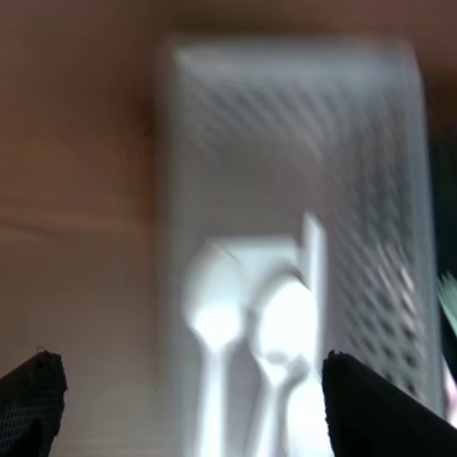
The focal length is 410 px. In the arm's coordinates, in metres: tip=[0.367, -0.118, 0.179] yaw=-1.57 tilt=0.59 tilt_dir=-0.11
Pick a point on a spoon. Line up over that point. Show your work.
Spoon: pixel (212, 306)
Spot straight below the gripper: (166, 312)
Gap right in the image ~ 0.031 m
Gap up in the image ~ 0.005 m
Image right, in the arm's axes = (cos(yaw), sin(yaw)) = (cos(-1.57), sin(-1.57)) = (0.001, -1.000)
Image up, in the arm's axes = (-sin(yaw), cos(yaw)) = (1.000, 0.001)
Move = gap right * image right + gap up * image up = 0.031 * (0.001, -1.000) + 0.005 * (1.000, 0.001) = (0.005, -0.031) m
Goal = tip + move = (0.367, -0.118) + (0.005, -0.031) = (0.372, -0.149) m
Distance to move = sqrt(0.005**2 + (-0.031)**2) = 0.031 m
Lined up to begin with (within 0.02 m)? 0.031 >= 0.02, so no
